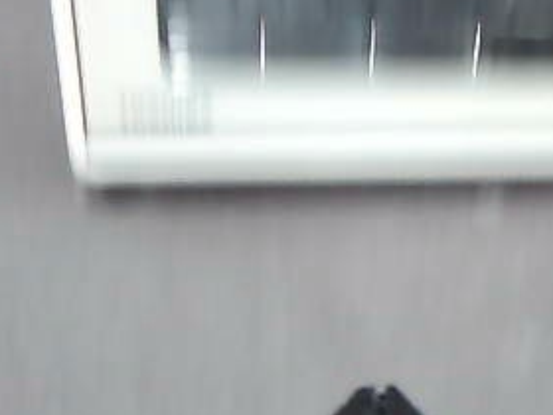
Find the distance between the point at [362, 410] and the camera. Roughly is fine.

I'd say 12 cm.

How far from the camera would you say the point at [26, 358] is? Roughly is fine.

The depth is 37 cm.

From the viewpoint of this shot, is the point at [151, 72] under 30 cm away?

no

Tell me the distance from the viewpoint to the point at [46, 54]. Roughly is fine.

Roughly 65 cm.

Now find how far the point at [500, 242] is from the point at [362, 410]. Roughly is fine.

roughly 36 cm

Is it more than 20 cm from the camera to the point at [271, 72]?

yes

